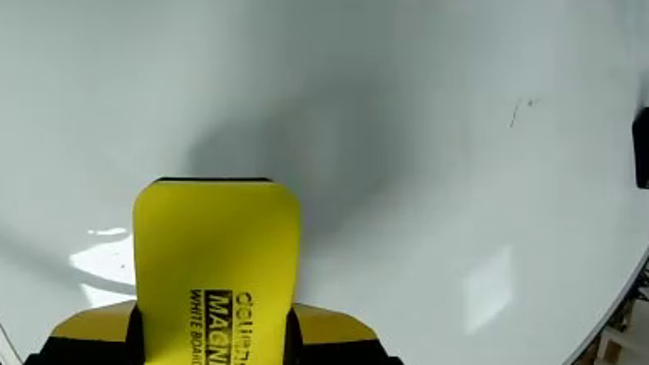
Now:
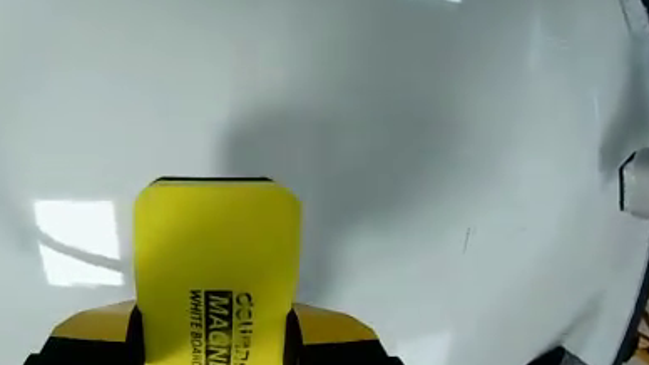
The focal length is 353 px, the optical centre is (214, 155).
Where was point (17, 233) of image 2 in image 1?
[208, 53]
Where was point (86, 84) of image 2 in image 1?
out of view
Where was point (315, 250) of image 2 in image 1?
out of view
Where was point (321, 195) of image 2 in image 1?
out of view
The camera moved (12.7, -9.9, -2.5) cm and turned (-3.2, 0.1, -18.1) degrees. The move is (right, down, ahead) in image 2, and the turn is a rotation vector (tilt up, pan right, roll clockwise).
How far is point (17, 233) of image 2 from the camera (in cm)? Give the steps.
Same point in image 1: (208, 53)
Lens distortion: too large to triangulate
Depth by eye ≈ 17.9 cm
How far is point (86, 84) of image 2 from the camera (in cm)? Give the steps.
Same point in image 1: out of view, so can't triangulate
Depth by eye ≈ 17.3 cm
